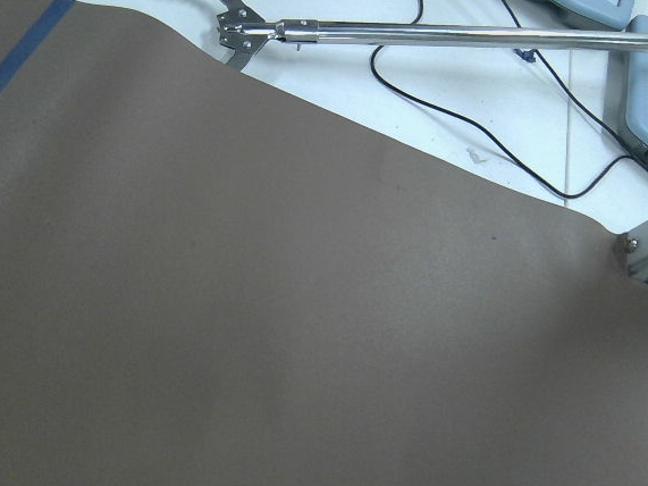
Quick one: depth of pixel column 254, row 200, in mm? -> Close to 277 mm.
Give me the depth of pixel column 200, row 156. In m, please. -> The depth is 0.279 m.
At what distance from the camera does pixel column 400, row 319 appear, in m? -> 0.273 m.
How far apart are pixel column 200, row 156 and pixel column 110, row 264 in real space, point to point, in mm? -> ~76 mm
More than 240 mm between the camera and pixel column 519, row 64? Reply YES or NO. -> YES
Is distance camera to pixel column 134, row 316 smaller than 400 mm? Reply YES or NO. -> YES
